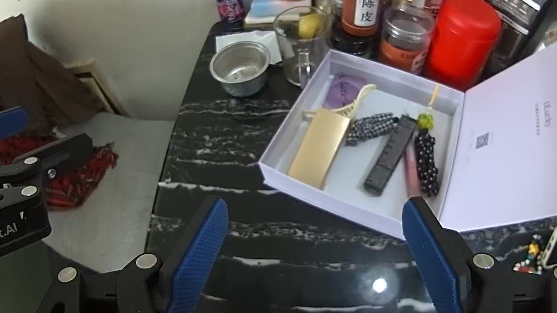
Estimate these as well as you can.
Query: Which side should I shove the red canister from, right or left, so it slides out of the frame across the closer side edge?
Result: left
Query: In photo terms, if a rope tied to the red canister is pulled leftwards, does the red canister move toward the centre or away from the centre?
Result: toward the centre
Query: Mirror this picture across its vertical midline: is the black ruler-like bar now left or right of centre?
Result: left
Query: Would you be wrong to say the black ruler-like bar is in neither the centre nor the left of the picture?
Result: no
